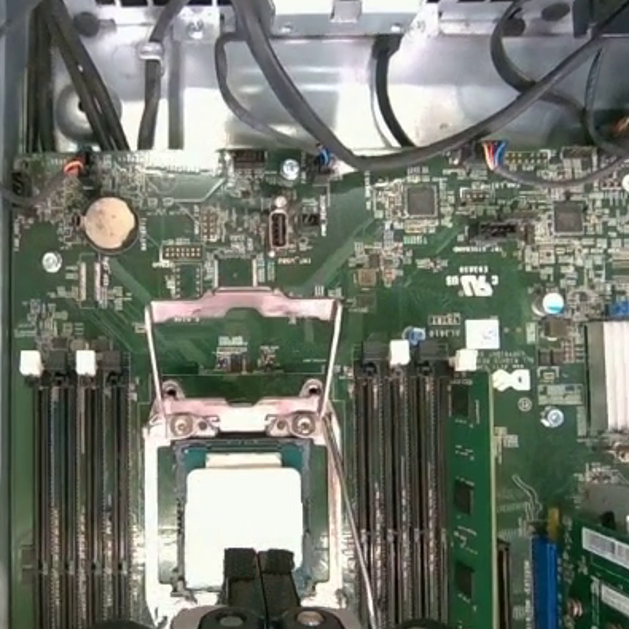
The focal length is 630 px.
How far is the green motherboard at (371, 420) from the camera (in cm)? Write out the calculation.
Actual span: about 17.3 cm
Edges: (369, 622), (375, 174)
Span in the image = sqrt((375 - 369)^2 + (622 - 174)^2) = 448 px
Distance = focal length * actual span / span in the image = 630 * 17.3 / 448 = 24.3 cm
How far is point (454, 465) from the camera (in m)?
0.23
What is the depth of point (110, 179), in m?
0.25
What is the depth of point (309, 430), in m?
0.24
